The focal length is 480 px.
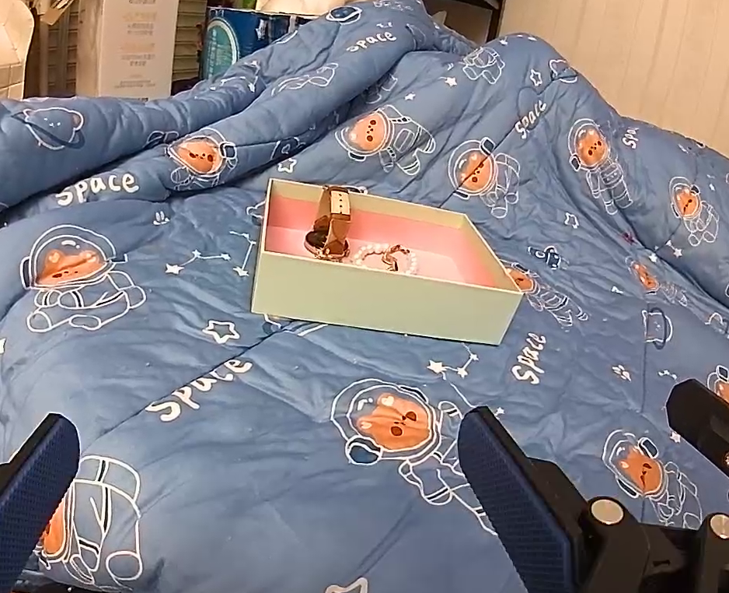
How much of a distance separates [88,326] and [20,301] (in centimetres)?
5.8

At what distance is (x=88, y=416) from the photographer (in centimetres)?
20.4

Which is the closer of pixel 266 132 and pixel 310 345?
pixel 310 345

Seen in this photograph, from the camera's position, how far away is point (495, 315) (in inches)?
14.13

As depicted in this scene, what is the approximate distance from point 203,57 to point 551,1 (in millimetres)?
1175

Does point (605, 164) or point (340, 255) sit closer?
point (340, 255)

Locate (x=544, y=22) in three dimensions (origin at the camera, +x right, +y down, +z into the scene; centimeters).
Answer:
(63.1, -86.3, 129.2)

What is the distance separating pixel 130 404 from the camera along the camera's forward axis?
21.9 cm

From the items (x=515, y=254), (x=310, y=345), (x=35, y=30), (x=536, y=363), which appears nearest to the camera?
(x=310, y=345)

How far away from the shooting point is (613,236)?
0.624m

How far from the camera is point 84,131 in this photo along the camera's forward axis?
0.330m

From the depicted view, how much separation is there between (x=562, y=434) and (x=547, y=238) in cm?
34.4

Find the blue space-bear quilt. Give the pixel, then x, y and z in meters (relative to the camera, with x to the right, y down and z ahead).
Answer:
[239, 454], at (-0.058, 0.077, 0.217)

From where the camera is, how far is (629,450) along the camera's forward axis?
1.019 feet

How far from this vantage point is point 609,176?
606mm

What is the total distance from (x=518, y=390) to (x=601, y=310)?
0.219m

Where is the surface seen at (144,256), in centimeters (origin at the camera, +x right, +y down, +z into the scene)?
(-16.3, -2.9, 32.6)

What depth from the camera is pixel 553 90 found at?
582 mm
